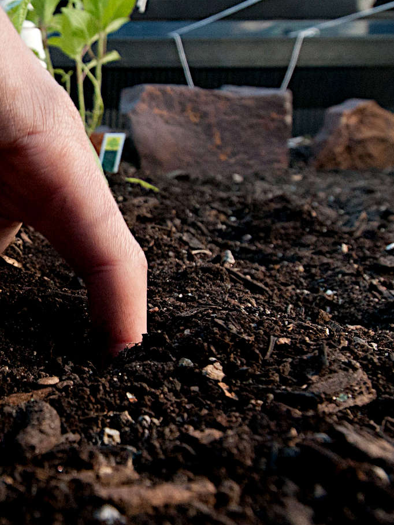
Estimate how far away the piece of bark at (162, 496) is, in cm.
16.9
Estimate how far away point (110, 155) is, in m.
0.493
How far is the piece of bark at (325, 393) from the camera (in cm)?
20.9
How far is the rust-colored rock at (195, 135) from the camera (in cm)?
66.3
